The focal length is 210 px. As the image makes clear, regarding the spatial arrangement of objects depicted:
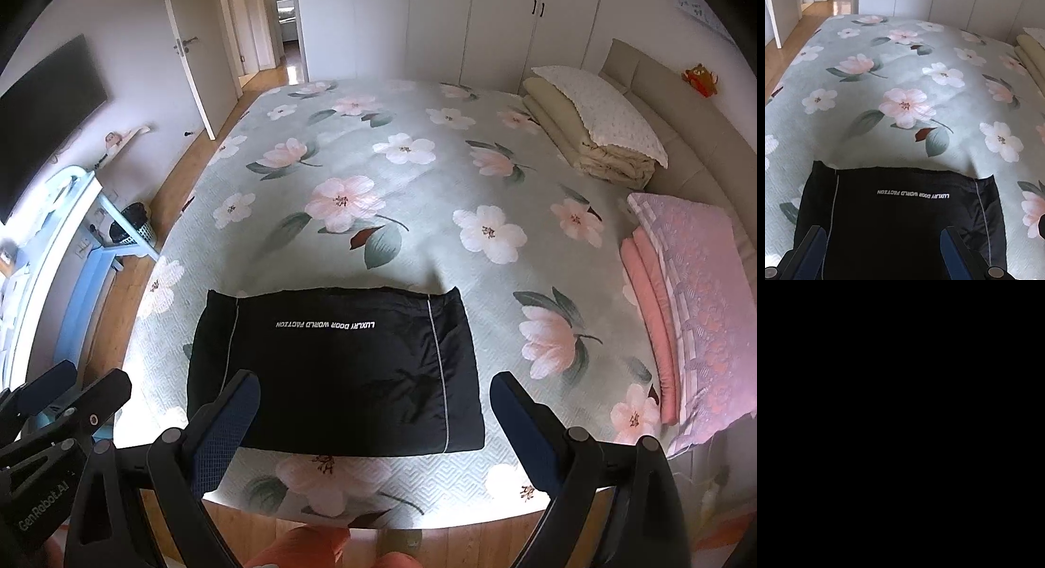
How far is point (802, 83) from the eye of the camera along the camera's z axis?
823 millimetres

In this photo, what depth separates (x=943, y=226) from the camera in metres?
0.470

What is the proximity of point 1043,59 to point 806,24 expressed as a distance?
9.485ft

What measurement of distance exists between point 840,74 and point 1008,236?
89.5 cm

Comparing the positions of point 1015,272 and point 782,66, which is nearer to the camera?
point 1015,272

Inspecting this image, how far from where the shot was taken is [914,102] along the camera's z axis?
0.830 metres

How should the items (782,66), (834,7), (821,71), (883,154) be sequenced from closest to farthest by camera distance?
1. (883,154)
2. (821,71)
3. (782,66)
4. (834,7)

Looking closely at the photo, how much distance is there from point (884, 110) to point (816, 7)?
11.899 ft

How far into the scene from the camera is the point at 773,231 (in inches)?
18.09

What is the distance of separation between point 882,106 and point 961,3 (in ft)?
5.919

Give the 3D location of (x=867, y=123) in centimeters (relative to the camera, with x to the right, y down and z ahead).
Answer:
(-12.8, -5.9, 72.9)

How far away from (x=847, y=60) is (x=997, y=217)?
89.6 centimetres

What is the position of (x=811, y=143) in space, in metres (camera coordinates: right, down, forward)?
(-0.297, 0.006, 0.645)

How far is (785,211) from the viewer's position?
0.501 metres

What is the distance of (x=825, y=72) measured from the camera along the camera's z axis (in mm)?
883

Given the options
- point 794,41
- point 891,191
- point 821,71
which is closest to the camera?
point 891,191

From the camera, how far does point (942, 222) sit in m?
0.475

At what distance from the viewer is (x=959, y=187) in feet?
1.735

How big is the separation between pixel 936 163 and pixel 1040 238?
454mm

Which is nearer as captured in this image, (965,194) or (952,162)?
(965,194)

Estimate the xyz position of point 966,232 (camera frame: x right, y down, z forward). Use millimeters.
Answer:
(153, 219, 475)

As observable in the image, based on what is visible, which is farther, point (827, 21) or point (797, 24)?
point (797, 24)

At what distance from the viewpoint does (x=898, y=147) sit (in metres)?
0.685
